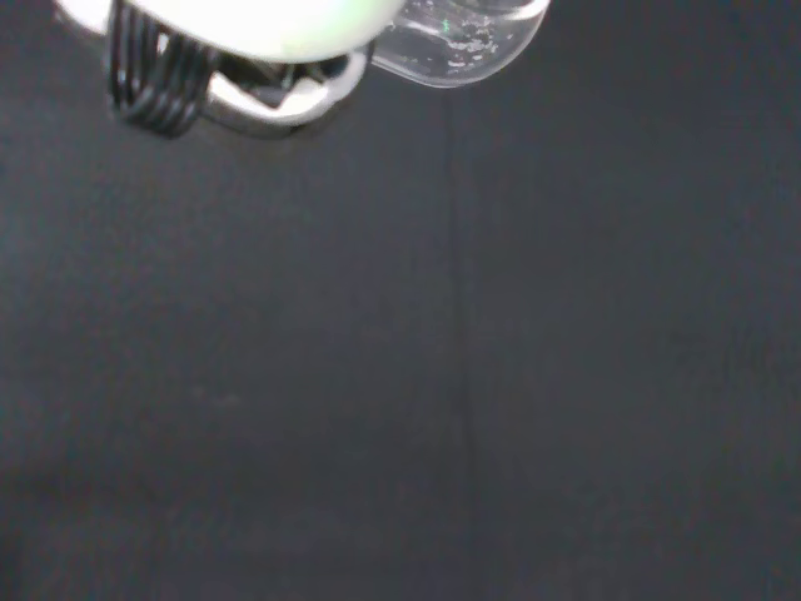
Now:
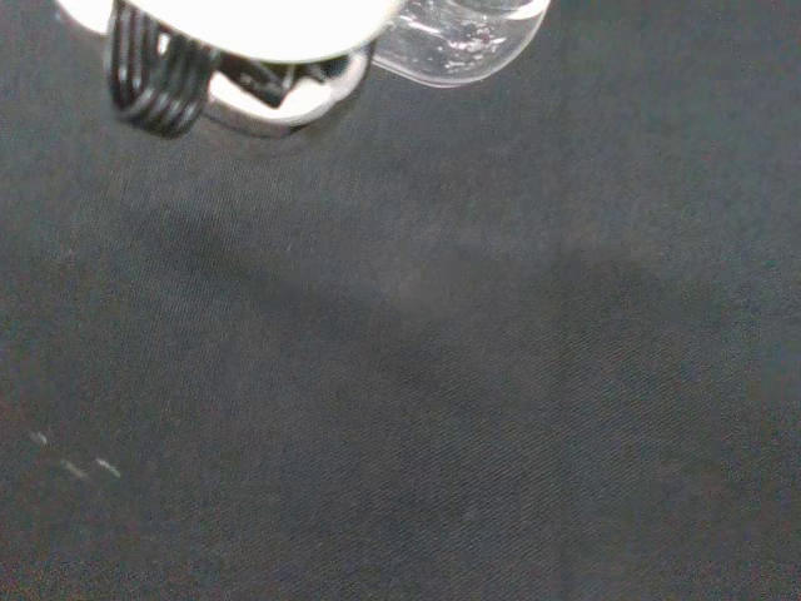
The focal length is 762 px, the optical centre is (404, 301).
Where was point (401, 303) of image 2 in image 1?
[374, 305]
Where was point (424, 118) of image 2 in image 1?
[376, 207]
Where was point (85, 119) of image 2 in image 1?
[195, 229]
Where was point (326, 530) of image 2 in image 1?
[349, 416]
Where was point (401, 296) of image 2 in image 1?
[373, 301]
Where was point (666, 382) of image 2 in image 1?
[521, 331]
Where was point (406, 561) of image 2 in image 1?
[391, 427]
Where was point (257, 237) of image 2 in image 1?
[293, 279]
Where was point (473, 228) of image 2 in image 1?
[409, 263]
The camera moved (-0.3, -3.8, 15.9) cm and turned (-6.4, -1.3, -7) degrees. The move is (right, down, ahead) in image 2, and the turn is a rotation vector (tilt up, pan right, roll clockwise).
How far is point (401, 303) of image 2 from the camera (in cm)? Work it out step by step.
Same point in image 1: (374, 305)
Lens distortion: small
Corrected for the turn = (374, 305) rotated by (6.4, 1.3, 7) degrees = (396, 217)
Shift in y = 217 − 303 = -86 px
Pixels from centre = 217 − 301 = -84 px
Depth = (focal length × move down − pixels from centre × move ahead) / shift = (762 × (-3.8) − (-84) × 15.9) / (-86) = (-2895.6 − (-1335.6)) / (-86) = -1560 / (-86) = 18.1 cm
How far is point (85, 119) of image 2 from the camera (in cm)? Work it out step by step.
Same point in image 1: (195, 229)
Lens distortion: small
Corrected for the turn = (195, 229) rotated by (6.4, 1.3, 7) degrees = (225, 118)
Shift in x = 225 − 85 = 140 px
Pixels from centre = 225 − 404 = -179 px
Depth = (focal length × move right − pixels from centre × move ahead) / shift = (762 × (-0.3) − (-179) × 15.9) / 140 = (-228.6 − (-2846.1)) / 140 = 2617.5 / 140 = 18.7 cm
